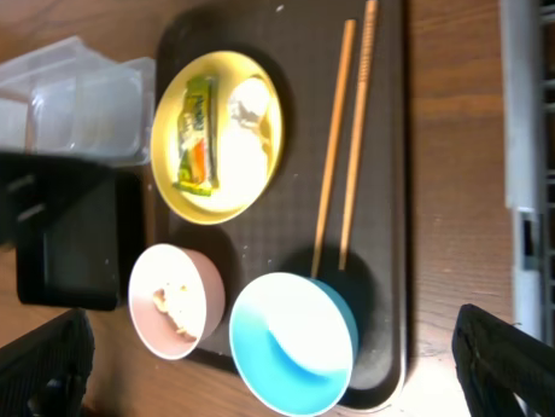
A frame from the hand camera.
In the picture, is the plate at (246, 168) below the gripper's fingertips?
no
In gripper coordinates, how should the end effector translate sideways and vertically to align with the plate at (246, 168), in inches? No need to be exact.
left by 1 in, then down by 3 in
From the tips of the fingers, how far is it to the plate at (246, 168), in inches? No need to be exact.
about 12 in
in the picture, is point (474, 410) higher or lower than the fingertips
lower
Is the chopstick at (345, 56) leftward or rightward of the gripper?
right
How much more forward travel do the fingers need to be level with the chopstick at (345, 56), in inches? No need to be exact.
about 12 in
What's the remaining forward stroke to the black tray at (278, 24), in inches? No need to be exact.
about 14 in
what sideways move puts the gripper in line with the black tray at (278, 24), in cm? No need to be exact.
right by 1 cm
